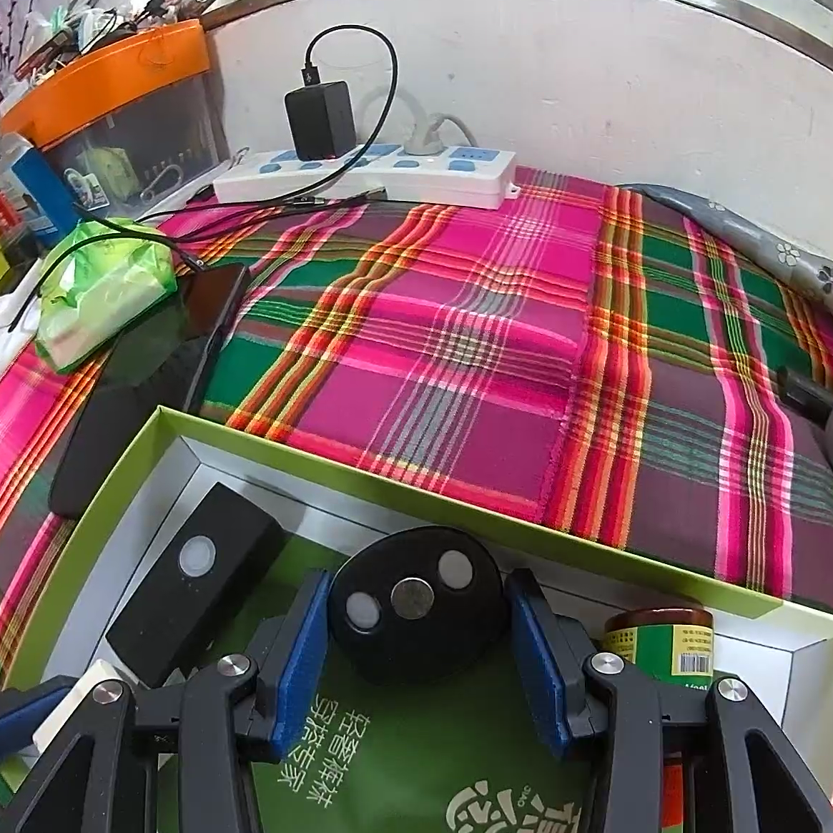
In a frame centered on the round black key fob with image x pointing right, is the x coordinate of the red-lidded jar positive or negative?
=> Positive
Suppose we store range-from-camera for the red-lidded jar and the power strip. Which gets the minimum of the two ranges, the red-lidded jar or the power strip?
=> The red-lidded jar
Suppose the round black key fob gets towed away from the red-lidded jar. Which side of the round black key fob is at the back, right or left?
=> Right
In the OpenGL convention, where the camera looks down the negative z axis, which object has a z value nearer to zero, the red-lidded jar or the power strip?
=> The red-lidded jar
